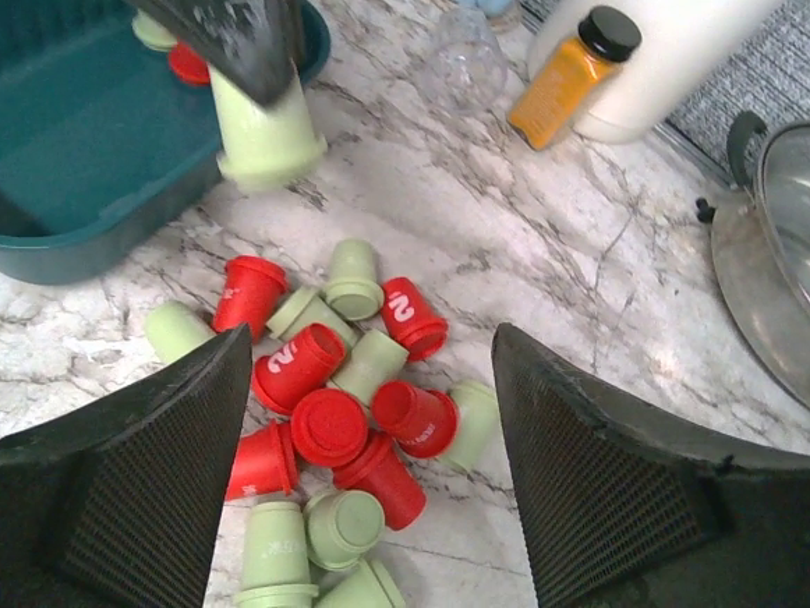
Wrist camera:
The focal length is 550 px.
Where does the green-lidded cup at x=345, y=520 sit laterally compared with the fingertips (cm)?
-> left: 1.0 cm
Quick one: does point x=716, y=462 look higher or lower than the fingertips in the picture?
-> lower
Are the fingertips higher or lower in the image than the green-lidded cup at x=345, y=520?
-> higher
